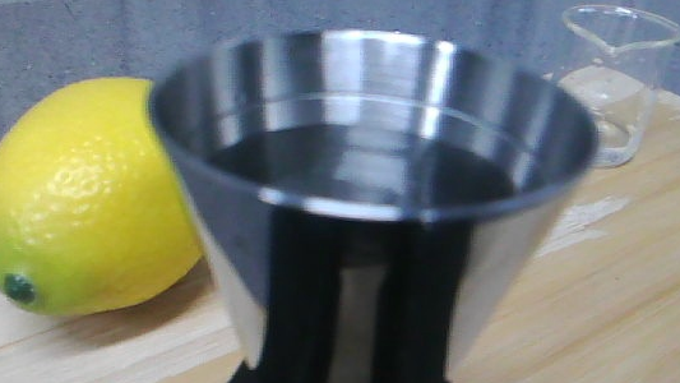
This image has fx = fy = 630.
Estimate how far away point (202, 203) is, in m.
0.059
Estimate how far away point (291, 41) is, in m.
0.092
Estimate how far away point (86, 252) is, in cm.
16.1
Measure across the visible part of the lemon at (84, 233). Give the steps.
True size ≈ 6.4 cm
Endpoints: (43, 98), (108, 309)
Size in the image = sqrt((108 - 43)^2 + (309 - 98)^2) = 221 px
